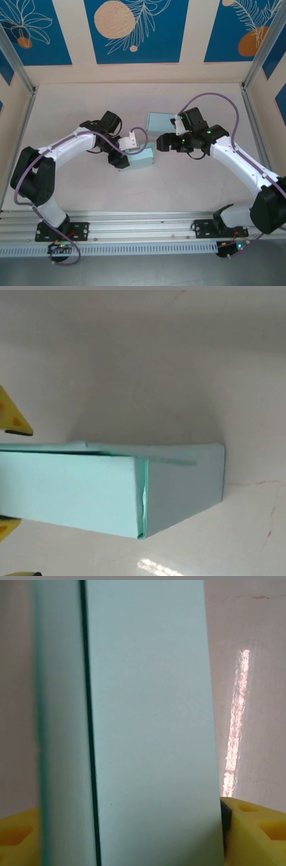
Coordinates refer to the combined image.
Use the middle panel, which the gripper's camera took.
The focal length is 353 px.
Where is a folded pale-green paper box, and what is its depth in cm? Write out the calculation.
Pixel: (93, 492)
Endpoints: (66, 445), (66, 526)
Size in the image = 526 − 445 = 81 px
Actual size ≈ 4.3 cm
Depth = focal length × actual size / size in the image = 353 × 4.3 / 81 = 18.7 cm
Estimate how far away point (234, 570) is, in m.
0.247
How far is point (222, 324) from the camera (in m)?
0.249
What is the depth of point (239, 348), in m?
0.243
